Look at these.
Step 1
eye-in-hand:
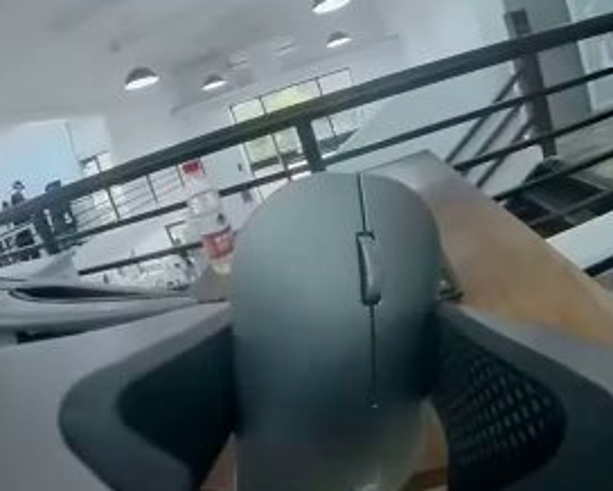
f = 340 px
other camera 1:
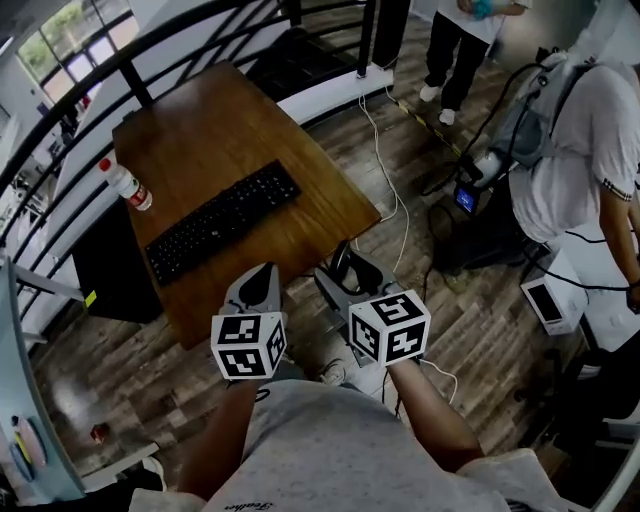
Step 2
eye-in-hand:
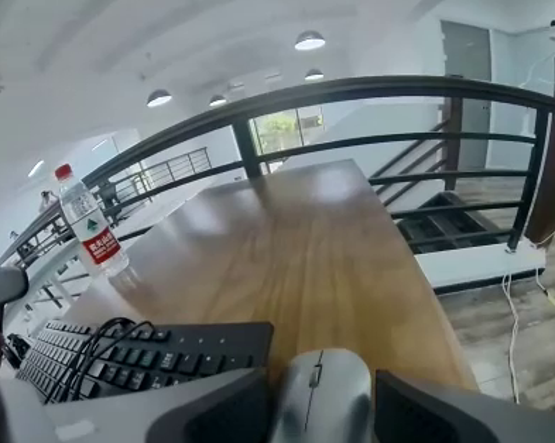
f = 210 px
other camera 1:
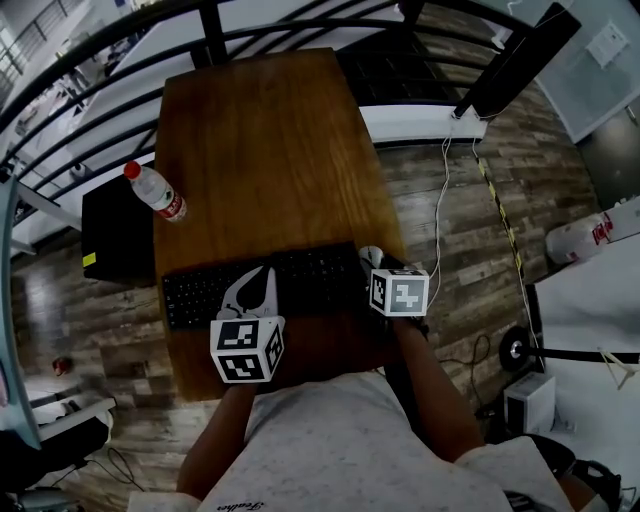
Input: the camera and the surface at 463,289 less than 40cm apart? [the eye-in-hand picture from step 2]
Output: No
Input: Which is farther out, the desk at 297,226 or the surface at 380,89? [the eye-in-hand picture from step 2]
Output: surface at 380,89
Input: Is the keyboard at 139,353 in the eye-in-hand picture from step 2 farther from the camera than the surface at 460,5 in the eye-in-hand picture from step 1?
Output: No
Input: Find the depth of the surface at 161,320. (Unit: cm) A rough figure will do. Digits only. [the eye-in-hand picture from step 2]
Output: 22
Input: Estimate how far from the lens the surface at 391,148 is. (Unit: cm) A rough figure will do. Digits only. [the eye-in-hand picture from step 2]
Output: 207
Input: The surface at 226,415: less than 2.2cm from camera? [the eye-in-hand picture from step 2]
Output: No
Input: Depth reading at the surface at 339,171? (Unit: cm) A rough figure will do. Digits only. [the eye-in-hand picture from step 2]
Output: 61
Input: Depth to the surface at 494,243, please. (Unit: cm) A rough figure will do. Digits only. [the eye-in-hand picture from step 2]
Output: 99
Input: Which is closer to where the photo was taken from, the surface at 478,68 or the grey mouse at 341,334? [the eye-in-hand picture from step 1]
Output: grey mouse at 341,334
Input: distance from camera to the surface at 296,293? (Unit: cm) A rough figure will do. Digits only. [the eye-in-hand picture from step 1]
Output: 8
